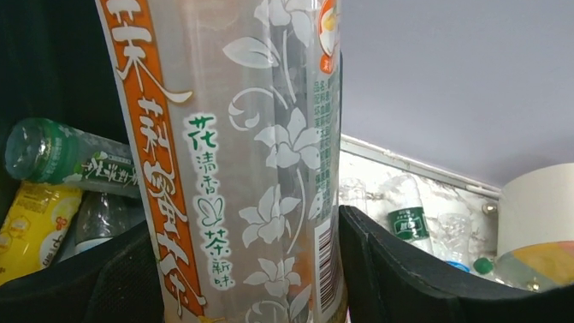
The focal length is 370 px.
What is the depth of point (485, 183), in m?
0.86
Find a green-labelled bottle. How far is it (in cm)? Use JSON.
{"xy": [63, 158], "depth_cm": 35.5}
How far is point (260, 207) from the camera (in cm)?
8.7
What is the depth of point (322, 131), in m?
0.09
